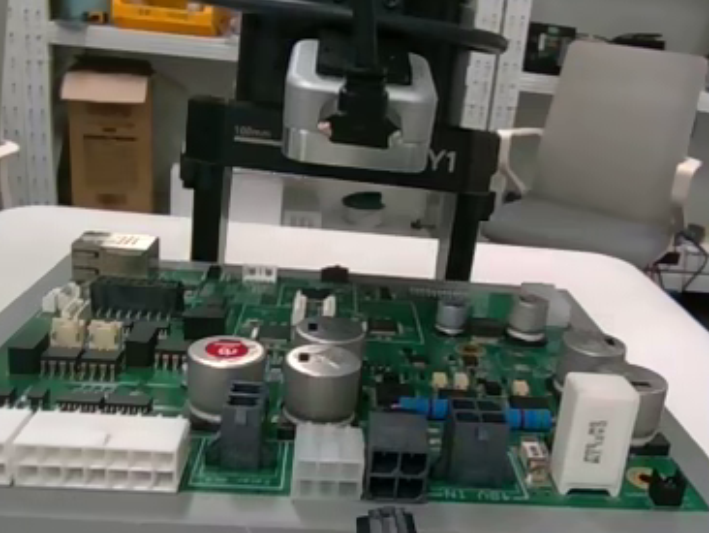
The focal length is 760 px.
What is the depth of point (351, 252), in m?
0.820
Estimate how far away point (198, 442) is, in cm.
17.3
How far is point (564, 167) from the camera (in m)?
2.131
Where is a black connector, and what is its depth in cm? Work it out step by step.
Pixel: (396, 454)
Endpoints: (394, 499), (399, 414)
Span in pixels = sqrt((399 - 394)^2 + (499 - 414)^2) = 85 px
Real span ≈ 1.8 cm
Depth = focal length * real span / span in pixels = 760 * 1.8 / 85 = 16.1 cm
